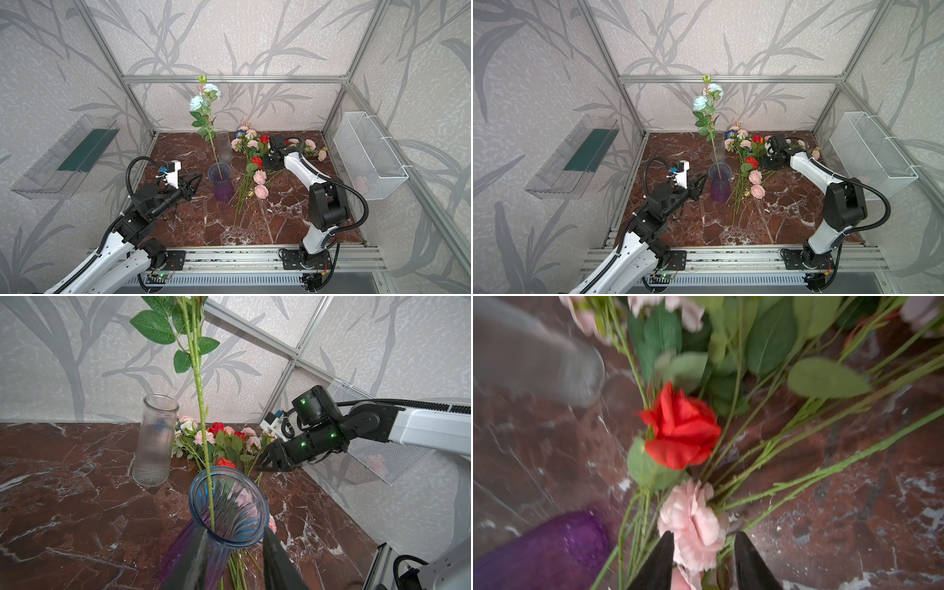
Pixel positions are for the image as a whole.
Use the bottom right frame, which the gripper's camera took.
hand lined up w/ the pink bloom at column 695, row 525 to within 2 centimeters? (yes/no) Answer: No.
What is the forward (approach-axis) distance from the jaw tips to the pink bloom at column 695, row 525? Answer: 4.1 centimeters.
